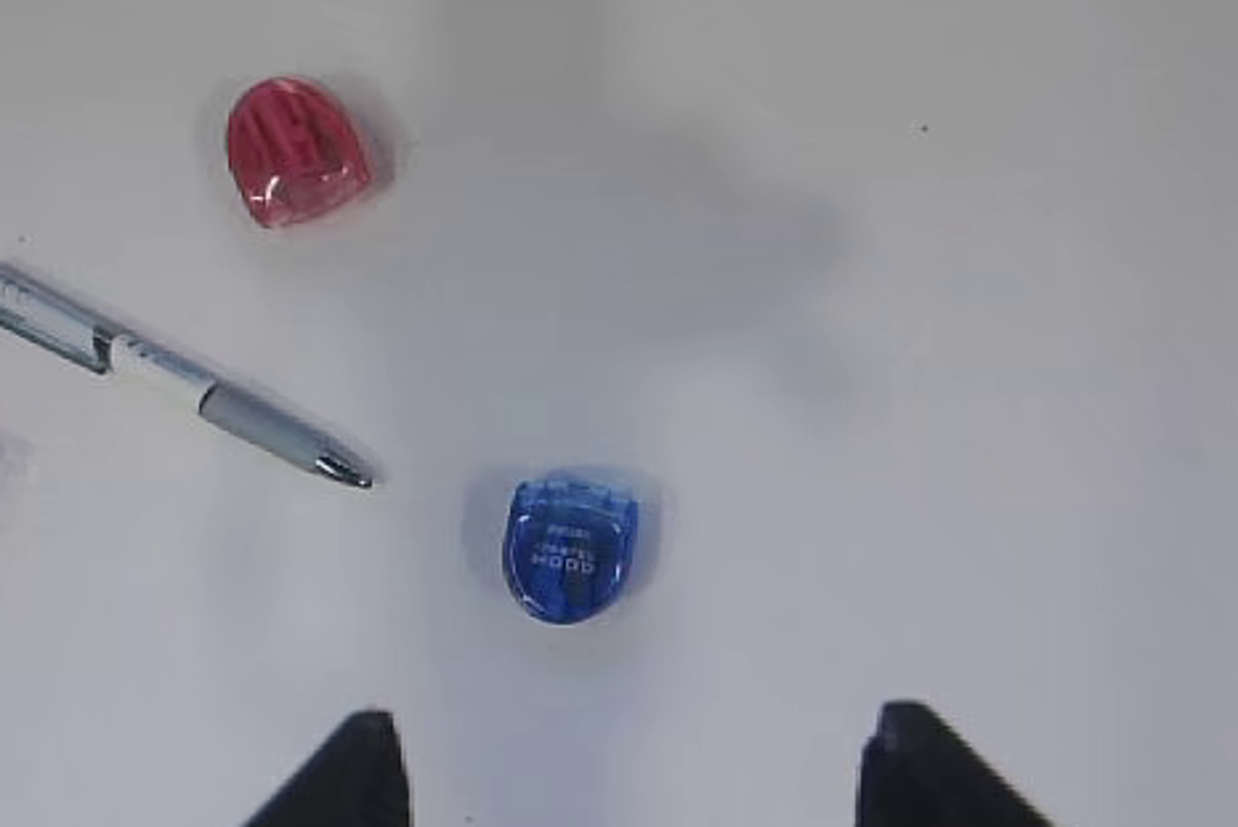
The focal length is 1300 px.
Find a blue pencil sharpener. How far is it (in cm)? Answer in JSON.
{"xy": [575, 546], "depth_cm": 37.1}
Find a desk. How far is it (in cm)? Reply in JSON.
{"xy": [1111, 362], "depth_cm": 37.9}
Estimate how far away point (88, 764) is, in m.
0.399
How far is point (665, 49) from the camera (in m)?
0.396
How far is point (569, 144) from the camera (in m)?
0.397
